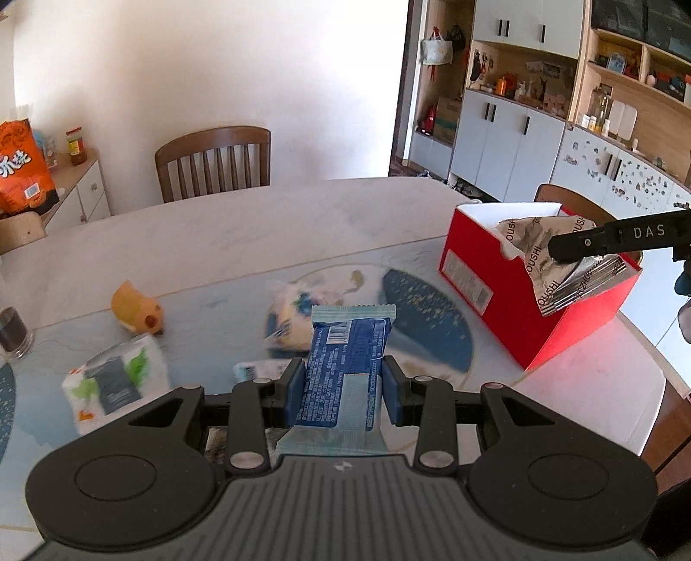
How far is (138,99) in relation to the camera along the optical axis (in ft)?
2.804

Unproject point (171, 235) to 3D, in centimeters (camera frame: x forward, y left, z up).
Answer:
(50.8, 30.7, 9.0)

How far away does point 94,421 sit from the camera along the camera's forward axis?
210 mm

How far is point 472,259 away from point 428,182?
0.464m

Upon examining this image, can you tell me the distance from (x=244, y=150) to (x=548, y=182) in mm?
2021

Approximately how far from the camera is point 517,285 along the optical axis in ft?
1.089

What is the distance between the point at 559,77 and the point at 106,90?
2.903m

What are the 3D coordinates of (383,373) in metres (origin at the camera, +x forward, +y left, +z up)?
(0.128, -0.016, -0.036)

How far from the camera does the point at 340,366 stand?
0.137 metres

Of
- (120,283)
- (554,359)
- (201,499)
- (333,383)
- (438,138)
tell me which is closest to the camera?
(201,499)

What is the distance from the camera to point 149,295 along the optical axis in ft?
1.268

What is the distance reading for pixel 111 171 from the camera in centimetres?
92.1

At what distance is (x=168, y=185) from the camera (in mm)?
1038

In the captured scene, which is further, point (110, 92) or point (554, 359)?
point (110, 92)

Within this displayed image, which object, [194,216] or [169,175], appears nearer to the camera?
[194,216]

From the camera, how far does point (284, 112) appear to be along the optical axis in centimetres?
112.3

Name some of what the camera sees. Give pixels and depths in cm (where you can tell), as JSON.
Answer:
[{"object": "yellow pig toy", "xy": [136, 309], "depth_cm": 30.6}, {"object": "open red box", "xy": [484, 281], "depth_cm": 38.8}, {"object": "blue snack packet", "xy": [346, 367], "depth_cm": 13.6}, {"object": "foil packet", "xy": [549, 263]}, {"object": "flat printed packet", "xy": [259, 371]}, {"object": "white tissue pack", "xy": [112, 382], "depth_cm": 24.1}]

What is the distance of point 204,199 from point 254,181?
2.099 ft
